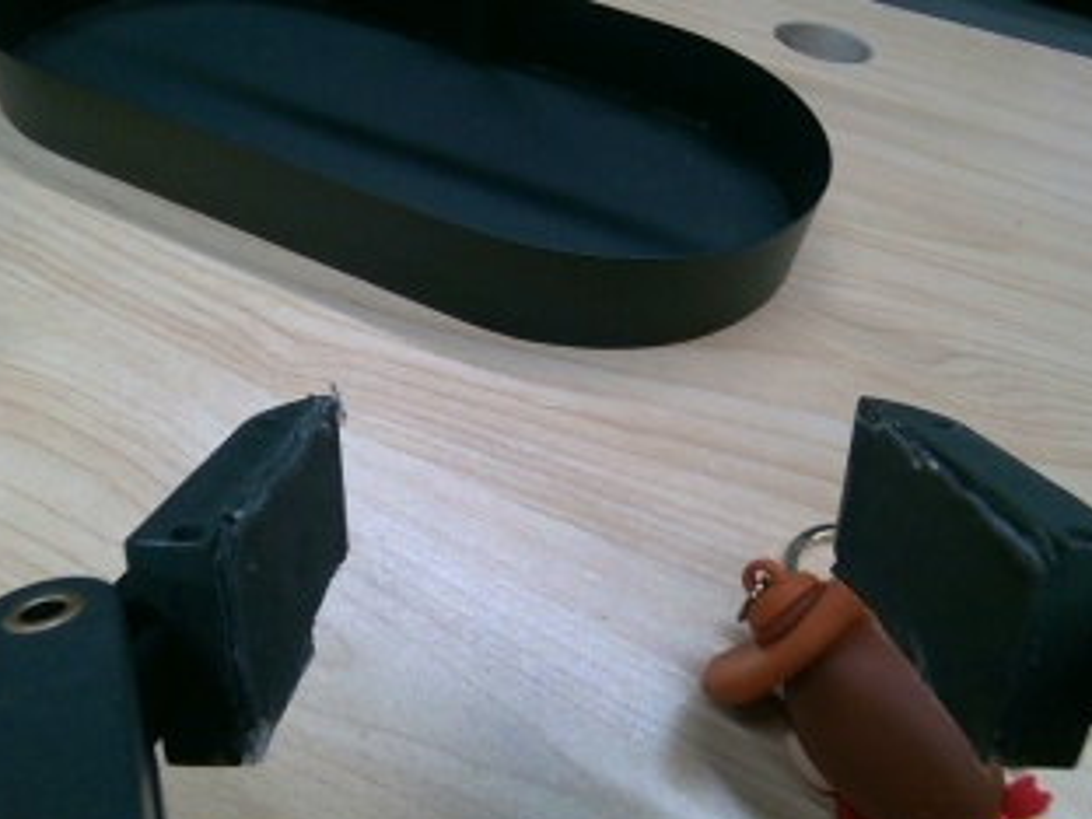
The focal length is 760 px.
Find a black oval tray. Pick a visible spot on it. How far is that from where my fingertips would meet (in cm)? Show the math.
Where the fingertips would meet: at (590, 478), depth ≈ 11.2 cm
Black oval tray: at (530, 159), depth ≈ 26.2 cm
Forward = object depth - fingertip depth = 26.2 - 11.2 = 15.0 cm
Right of the fingertips ≈ -0.9 cm
Down from the fingertips ≈ -9.9 cm
Total distance = √(forward² + right² + down²) = √(15.0² + (-0.9)² + (-9.9)²) = 18.0 cm
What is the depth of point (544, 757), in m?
0.132
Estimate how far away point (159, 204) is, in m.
0.227
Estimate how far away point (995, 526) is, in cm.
7.2
